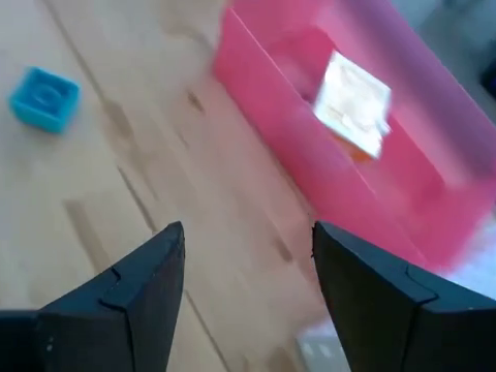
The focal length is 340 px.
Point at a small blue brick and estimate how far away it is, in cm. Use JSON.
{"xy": [44, 98], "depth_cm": 22.1}
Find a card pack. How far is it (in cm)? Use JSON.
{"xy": [353, 103], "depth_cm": 29.3}
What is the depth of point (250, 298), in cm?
23.8
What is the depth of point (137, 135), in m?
0.26
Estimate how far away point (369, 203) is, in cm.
23.1
